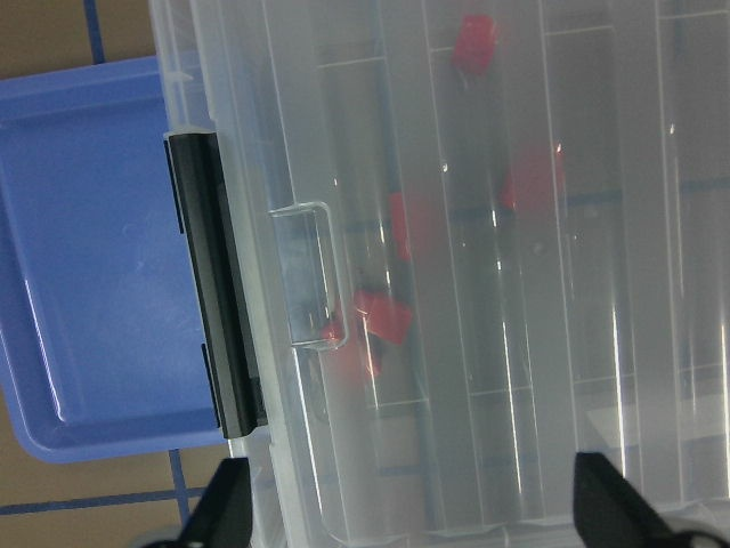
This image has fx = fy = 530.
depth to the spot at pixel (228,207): 29.0 centimetres
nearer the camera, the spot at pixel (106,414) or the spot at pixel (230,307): The spot at pixel (230,307)
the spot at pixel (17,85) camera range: 41.9 centimetres
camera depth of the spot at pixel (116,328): 47.2 centimetres
